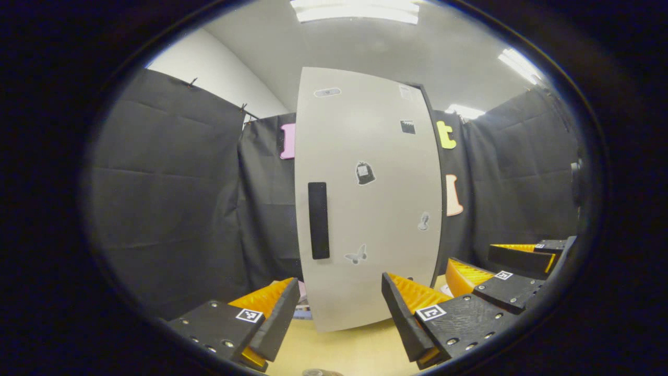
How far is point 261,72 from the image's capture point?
1.731m

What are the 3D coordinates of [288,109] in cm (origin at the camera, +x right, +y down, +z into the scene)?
(-90.1, -182.4, 287.0)

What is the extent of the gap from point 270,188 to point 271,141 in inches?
16.53

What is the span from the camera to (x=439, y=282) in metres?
0.587

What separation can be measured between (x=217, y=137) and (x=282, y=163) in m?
0.542

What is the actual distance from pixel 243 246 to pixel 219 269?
0.939 ft

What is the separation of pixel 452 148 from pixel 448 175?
26.5 centimetres

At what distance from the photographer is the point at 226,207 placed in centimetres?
94.5

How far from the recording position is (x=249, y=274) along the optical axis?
3.167 ft

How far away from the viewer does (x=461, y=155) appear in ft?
3.230

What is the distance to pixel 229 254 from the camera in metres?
0.863

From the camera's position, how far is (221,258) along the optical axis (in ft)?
2.580

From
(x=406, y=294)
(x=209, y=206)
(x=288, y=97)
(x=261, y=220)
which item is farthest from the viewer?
(x=288, y=97)

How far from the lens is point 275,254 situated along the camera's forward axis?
3.259ft

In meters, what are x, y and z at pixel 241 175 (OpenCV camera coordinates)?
(-0.682, -0.128, 1.095)

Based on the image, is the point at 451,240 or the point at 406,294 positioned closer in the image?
the point at 406,294

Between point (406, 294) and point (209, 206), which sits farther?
point (209, 206)

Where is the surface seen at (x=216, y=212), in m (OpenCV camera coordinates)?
(-0.736, 0.160, 0.858)

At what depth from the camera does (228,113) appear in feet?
3.310

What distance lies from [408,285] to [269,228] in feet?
3.462

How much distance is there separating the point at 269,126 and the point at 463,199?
5.352 ft

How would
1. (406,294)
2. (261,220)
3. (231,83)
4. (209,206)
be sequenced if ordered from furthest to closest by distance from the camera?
(231,83) → (261,220) → (209,206) → (406,294)
